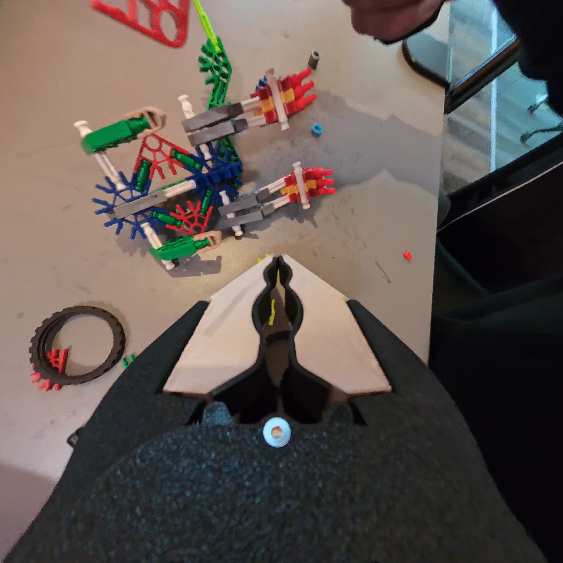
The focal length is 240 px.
Find the depth of the black tyre seen at column 79, row 344.
=> 14.3 centimeters
In this picture, how far from the camera is point column 192, row 461?
=> 4.7 centimeters
what depth is point column 543, row 329 at
=> 16.4 centimeters
what is distance between point column 192, row 461 and the black tyre seen at column 79, row 344
=> 14.3 centimeters
